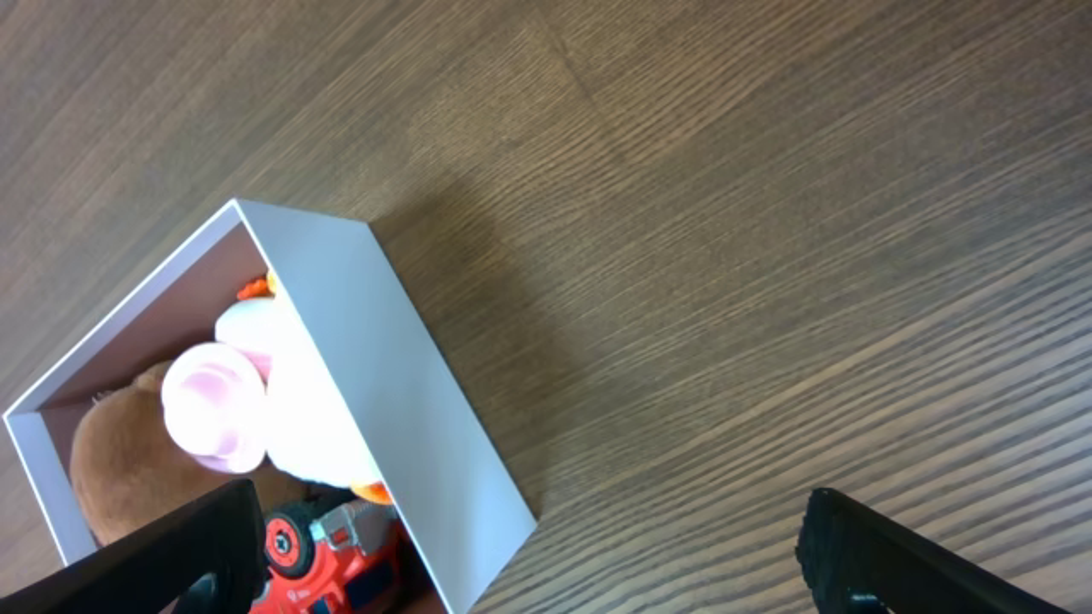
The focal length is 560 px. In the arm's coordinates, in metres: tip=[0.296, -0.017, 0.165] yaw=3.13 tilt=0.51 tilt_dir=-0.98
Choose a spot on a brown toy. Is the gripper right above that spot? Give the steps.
Brown toy: pixel (139, 476)
Where the gripper would land: (654, 373)
Error right in the image: about -0.237 m
Error up in the image: about -0.052 m
Image right, in the arm's axes = (cos(yaw), sin(yaw)) = (cos(3.13), sin(3.13)) = (-1.000, 0.012)
Image up, in the arm's axes = (-sin(yaw), cos(yaw)) = (-0.012, -1.000)
Move = error right * image right + error up * image up = -0.237 * (-1.000, 0.012) + (-0.052) * (-0.012, -1.000) = (0.238, 0.049) m
New position = tip + move = (0.296, -0.017) + (0.238, 0.049) = (0.534, 0.032) m
Length of the move = sqrt(0.238^2 + 0.049^2) = 0.243 m
Lined up (within 0.02 m)? 0.243 >= 0.02, so no
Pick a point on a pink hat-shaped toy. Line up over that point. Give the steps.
Pink hat-shaped toy: pixel (214, 386)
Where the gripper would land: (654, 373)
Error right in the image: about -0.204 m
Error up in the image: about -0.007 m
Image right, in the arm's axes = (cos(yaw), sin(yaw)) = (cos(3.13), sin(3.13)) = (-1.000, 0.012)
Image up, in the arm's axes = (-sin(yaw), cos(yaw)) = (-0.012, -1.000)
Move = error right * image right + error up * image up = -0.204 * (-1.000, 0.012) + (-0.007) * (-0.012, -1.000) = (0.204, 0.005) m
New position = tip + move = (0.296, -0.017) + (0.204, 0.005) = (0.500, -0.012) m
Length of the move = sqrt(0.204^2 + 0.005^2) = 0.204 m
Lined up already (within 0.02 m)? 0.204 >= 0.02, so no
